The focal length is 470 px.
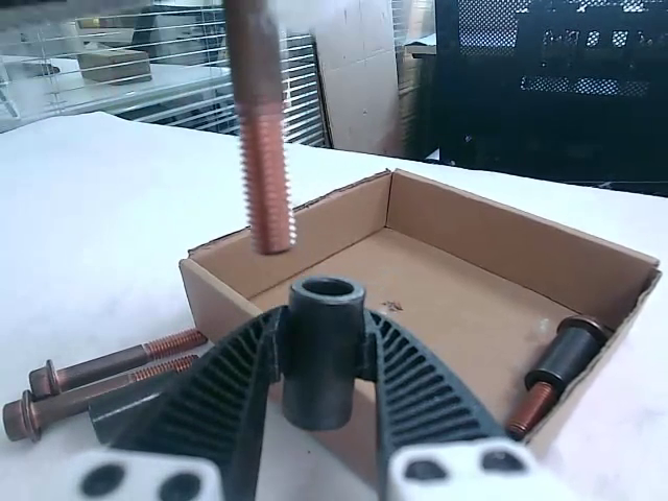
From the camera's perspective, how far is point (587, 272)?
0.780ft

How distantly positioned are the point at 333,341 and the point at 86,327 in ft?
0.608

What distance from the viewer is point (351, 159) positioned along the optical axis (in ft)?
1.473

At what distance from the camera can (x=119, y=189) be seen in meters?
0.396

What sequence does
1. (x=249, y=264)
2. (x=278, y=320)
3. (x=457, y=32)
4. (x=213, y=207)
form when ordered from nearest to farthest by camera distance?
(x=278, y=320), (x=249, y=264), (x=213, y=207), (x=457, y=32)

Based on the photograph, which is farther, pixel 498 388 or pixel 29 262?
pixel 29 262

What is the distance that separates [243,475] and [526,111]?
0.718 meters

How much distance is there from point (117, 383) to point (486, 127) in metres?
0.682

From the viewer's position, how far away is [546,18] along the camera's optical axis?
2.060 ft

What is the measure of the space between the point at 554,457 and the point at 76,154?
486 millimetres

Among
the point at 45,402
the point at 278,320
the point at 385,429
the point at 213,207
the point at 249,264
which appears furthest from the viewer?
the point at 213,207

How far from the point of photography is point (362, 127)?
3.921ft

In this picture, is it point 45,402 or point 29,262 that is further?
point 29,262

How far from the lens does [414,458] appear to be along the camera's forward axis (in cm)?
7.2

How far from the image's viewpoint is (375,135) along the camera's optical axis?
49.24 inches

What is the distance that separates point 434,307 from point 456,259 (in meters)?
0.051

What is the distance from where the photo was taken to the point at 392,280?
27.1cm

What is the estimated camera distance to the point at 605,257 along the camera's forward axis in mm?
229

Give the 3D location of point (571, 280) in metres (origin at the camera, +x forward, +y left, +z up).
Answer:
(0.245, -0.119, -0.015)

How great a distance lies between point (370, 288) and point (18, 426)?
0.555ft

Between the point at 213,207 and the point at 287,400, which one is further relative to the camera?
the point at 213,207

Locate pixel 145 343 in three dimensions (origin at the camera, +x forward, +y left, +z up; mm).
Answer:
(220, 92, -43)

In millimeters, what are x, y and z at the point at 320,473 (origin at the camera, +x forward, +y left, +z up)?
(172, 8, -81)
